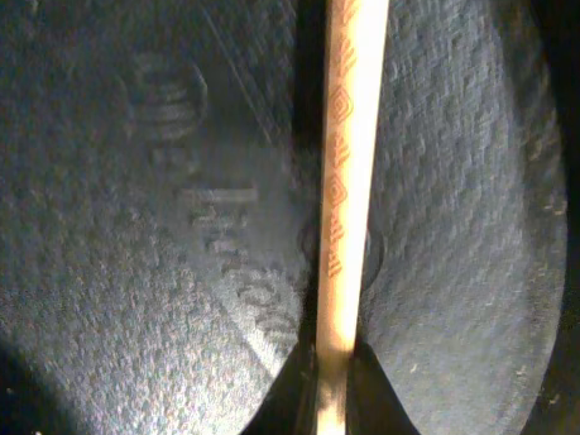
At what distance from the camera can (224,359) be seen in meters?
0.100

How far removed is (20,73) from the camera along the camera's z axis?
0.073 metres

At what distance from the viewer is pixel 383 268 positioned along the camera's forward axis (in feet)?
0.278

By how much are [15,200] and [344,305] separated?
6.8 centimetres

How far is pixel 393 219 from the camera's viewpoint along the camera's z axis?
79mm

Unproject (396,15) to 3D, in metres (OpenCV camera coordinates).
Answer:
(0.017, -0.032, 0.063)

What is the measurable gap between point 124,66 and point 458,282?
0.076 meters

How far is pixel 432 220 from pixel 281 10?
0.047 m

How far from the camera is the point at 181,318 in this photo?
3.73 inches

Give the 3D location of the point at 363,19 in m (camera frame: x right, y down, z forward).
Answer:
(0.011, -0.031, 0.062)

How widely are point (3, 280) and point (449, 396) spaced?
10.7 centimetres

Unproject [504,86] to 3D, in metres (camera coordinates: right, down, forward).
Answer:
(0.037, -0.022, 0.066)

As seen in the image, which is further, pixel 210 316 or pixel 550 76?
pixel 210 316

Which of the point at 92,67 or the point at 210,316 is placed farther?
the point at 210,316

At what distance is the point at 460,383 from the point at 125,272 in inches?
3.25

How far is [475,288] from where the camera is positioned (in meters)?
0.085

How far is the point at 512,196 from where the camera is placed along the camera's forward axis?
0.246ft

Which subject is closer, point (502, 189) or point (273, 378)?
point (502, 189)

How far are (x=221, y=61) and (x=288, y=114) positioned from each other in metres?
0.014

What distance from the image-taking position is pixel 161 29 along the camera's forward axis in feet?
0.221

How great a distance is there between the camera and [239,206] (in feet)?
0.265
